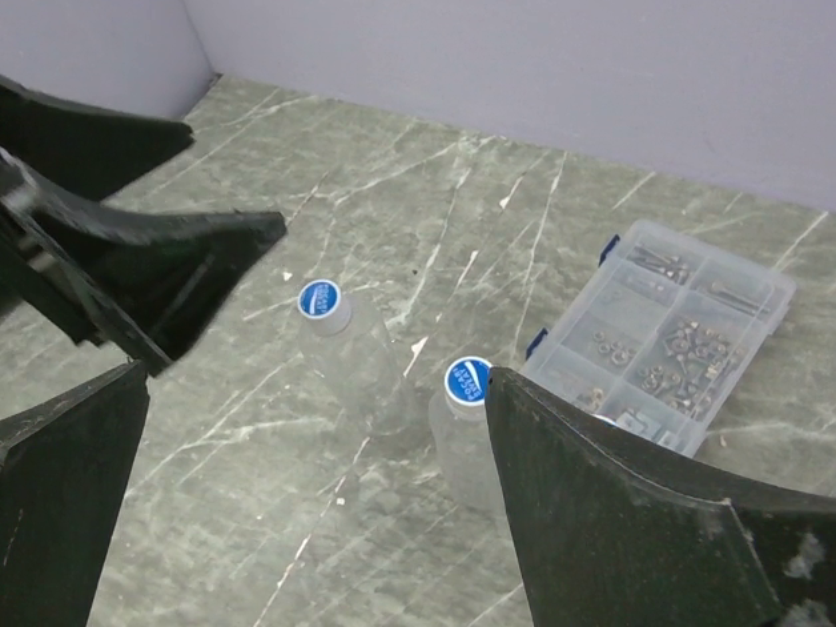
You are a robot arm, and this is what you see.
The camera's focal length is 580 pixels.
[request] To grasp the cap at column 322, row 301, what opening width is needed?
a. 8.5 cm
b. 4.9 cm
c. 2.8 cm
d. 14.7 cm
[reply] c
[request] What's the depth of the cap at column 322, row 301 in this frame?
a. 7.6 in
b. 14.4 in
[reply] b
